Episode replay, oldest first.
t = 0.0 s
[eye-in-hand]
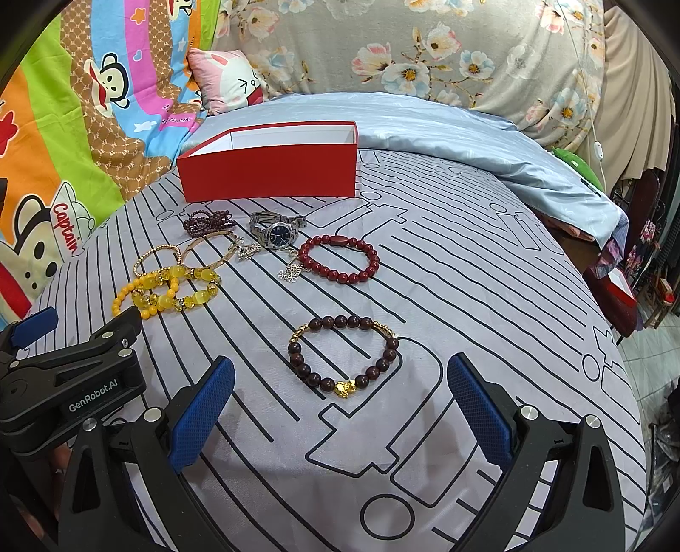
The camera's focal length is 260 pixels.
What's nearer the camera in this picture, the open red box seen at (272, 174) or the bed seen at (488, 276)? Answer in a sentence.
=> The bed sits closer.
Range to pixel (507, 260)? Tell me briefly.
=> Roughly 21.9 centimetres.
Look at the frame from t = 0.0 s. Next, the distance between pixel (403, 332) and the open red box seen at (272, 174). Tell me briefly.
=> Close to 22.6 centimetres.
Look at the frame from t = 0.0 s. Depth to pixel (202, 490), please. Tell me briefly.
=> Roughly 8.7 centimetres from the viewpoint.
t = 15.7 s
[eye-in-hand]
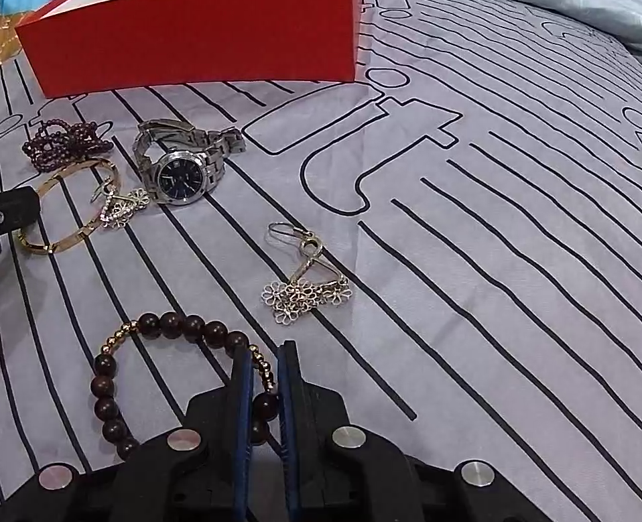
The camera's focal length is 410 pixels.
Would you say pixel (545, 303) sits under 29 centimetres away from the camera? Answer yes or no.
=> yes
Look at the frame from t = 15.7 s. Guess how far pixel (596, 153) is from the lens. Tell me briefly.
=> Somewhere near 18.2 centimetres.
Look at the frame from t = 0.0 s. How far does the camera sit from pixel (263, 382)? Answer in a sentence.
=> It's 13.8 centimetres away.
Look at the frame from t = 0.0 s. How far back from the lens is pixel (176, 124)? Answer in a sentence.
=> That's 50.2 centimetres.
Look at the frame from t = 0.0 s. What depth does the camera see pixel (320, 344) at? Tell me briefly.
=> Depth: 15.9 centimetres.
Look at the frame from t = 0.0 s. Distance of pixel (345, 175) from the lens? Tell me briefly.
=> 27.7 centimetres from the camera.
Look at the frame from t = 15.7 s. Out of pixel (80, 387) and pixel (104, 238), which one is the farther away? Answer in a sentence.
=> Pixel (104, 238) lies farther out.
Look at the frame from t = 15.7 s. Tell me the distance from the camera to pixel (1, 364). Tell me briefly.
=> Looks like 12.3 centimetres.
